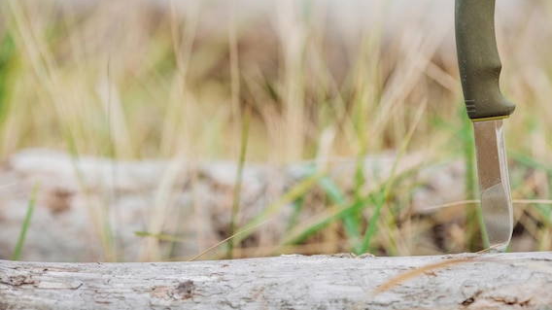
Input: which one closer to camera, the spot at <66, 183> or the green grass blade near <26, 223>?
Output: the green grass blade near <26, 223>
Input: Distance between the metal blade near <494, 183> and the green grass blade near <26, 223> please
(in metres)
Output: 0.388 meters
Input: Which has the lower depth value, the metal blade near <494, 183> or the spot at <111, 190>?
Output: the metal blade near <494, 183>
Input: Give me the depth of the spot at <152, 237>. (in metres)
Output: 0.933 meters
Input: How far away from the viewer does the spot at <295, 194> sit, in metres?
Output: 0.960 meters
